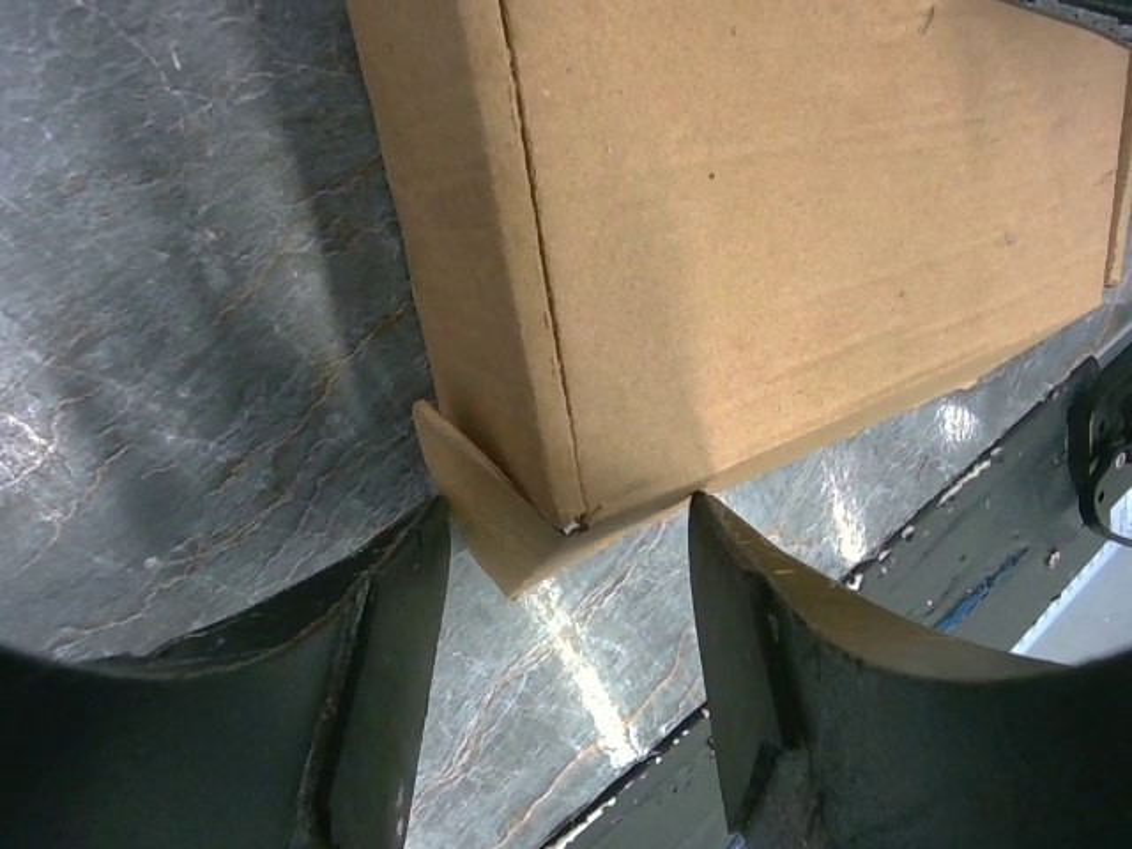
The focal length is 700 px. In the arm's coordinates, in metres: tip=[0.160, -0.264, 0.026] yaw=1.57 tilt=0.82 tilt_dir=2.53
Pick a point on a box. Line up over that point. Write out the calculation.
Box: pixel (713, 230)
Where the gripper would land: (521, 491)
Offset right in the picture ≈ 0.010 m
Offset up in the picture ≈ 0.058 m
Picture right, in the arm's axes = (cos(yaw), sin(yaw)) = (cos(1.57), sin(1.57)) = (0.001, 1.000)
Picture up, in the arm's axes = (-sin(yaw), cos(yaw)) = (-1.000, 0.001)
Move = offset right × picture right + offset up × picture up = 0.010 × (0.001, 1.000) + 0.058 × (-1.000, 0.001) = (-0.058, 0.010) m
New position = tip + move = (0.160, -0.264) + (-0.058, 0.010) = (0.102, -0.254) m
Length of the move = √((-0.058)² + 0.010²) = 0.059 m
Lined up before the move (within 0.02 m)? 0.059 ≥ 0.02, so no
